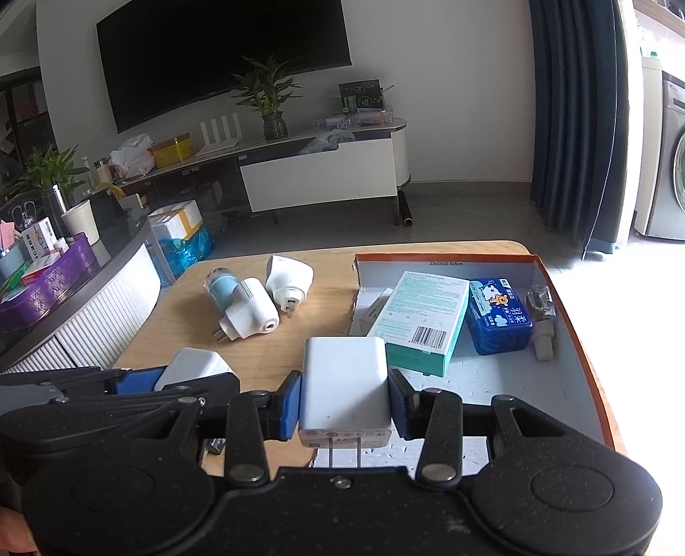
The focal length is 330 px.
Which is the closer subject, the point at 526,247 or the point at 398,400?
the point at 398,400

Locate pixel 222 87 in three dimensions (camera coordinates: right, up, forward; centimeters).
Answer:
(-57.3, 92.6, 132.1)

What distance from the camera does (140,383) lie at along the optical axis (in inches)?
6.34

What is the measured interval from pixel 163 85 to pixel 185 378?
1.76 meters

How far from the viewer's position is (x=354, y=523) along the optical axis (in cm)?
4.2

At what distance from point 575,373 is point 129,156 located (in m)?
1.79

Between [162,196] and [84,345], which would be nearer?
[84,345]

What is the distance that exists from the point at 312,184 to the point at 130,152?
38.54 inches

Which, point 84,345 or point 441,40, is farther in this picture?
point 441,40

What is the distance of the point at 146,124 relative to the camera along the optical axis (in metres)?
1.46

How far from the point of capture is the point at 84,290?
0.46 metres

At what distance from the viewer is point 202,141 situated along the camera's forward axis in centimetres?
150.5

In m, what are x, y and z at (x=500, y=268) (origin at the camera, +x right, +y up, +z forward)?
(0.182, 0.013, 0.351)

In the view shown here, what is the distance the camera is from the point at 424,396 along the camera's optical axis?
0.10m

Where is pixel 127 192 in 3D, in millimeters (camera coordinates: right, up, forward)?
(-1051, 440, 1331)

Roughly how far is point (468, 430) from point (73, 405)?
14.9cm

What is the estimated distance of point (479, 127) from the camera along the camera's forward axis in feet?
4.49

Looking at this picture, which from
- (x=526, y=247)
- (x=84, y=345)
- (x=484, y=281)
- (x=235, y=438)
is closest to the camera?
(x=235, y=438)

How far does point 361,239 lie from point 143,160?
1.15m

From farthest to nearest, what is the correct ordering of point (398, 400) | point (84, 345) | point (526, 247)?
1. point (526, 247)
2. point (84, 345)
3. point (398, 400)

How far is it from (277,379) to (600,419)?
0.29 meters

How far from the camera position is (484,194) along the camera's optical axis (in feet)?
5.12

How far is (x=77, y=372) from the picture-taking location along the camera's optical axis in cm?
14.4
